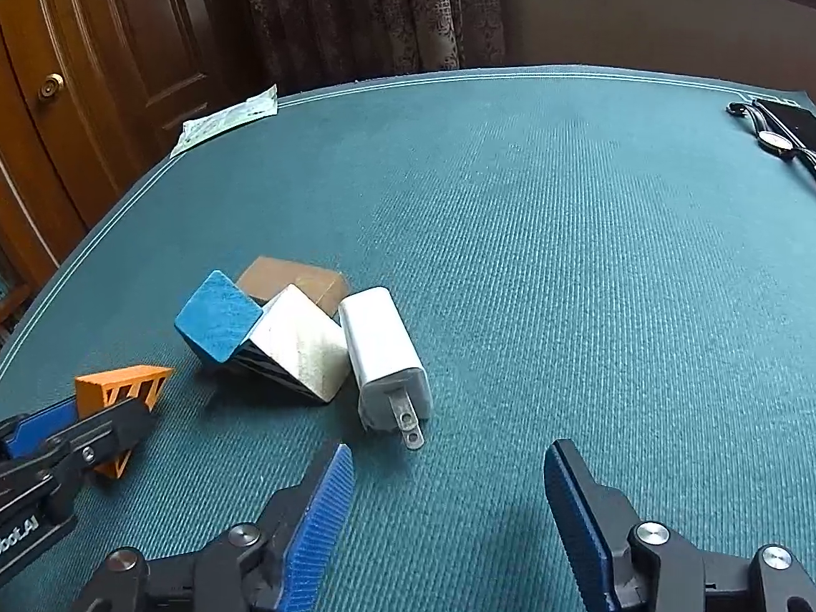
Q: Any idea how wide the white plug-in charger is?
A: 0.021m
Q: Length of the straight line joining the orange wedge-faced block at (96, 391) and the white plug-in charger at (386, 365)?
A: 0.123m
